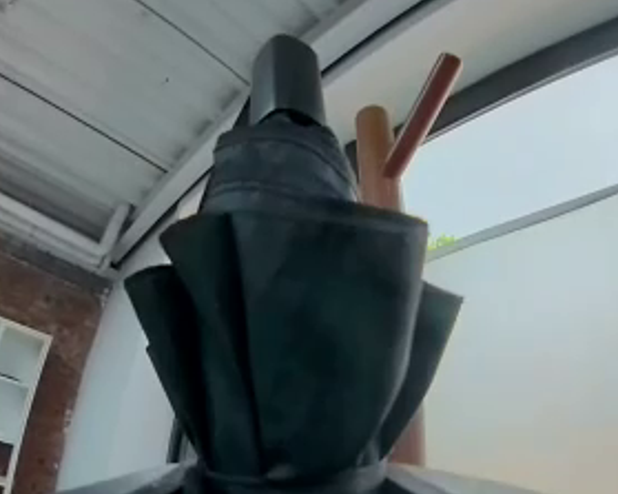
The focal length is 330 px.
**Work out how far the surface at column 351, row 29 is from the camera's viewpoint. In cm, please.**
109.6 centimetres.

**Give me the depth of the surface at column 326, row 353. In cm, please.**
6.6 centimetres.

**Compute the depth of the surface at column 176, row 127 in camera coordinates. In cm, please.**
171.9 centimetres.

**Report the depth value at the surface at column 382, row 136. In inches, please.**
10.6 inches.

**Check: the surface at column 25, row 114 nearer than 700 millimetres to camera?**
No.

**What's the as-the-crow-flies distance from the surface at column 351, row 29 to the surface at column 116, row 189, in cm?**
182.0 centimetres.

